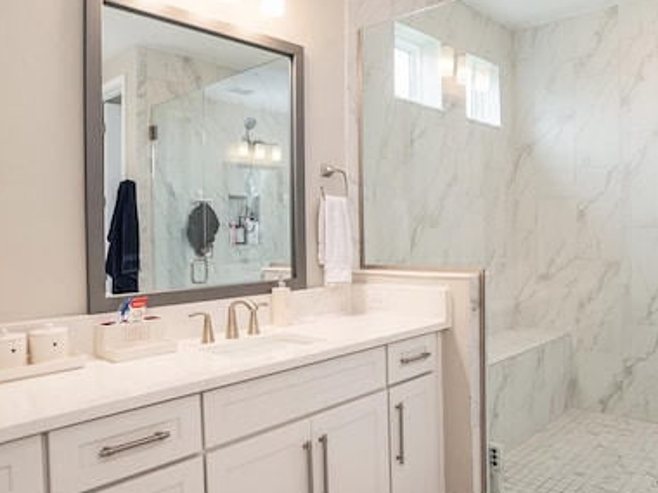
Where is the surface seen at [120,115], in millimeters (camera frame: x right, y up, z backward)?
(-678, 438, -1933)

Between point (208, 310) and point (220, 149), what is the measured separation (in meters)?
0.62

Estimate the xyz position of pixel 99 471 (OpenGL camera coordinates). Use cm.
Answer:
(-49, -49, -130)

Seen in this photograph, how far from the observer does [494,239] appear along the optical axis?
2733 millimetres

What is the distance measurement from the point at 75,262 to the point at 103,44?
704 millimetres

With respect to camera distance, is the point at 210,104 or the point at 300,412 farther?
the point at 210,104

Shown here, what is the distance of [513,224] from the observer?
2.76 m

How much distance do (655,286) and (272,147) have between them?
184cm

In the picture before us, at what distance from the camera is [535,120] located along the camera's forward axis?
2.71 meters

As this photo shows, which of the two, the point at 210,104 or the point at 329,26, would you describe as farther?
the point at 329,26

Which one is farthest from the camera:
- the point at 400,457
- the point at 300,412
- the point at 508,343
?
the point at 508,343

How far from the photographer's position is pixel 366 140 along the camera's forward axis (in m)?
2.74

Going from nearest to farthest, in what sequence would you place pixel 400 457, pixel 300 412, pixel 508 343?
pixel 300 412 < pixel 400 457 < pixel 508 343

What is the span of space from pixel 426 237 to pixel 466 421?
90 cm

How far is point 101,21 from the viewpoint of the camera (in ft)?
6.13

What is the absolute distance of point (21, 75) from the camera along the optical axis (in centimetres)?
174

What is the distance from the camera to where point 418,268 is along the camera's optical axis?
8.24 feet

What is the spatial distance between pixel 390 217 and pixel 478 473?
125 cm

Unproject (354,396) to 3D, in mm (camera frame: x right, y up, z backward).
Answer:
(93, -512, -1878)

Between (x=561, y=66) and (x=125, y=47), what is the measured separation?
1975 millimetres

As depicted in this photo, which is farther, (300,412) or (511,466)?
(511,466)

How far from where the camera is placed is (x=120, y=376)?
5.13ft

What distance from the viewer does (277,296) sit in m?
2.29
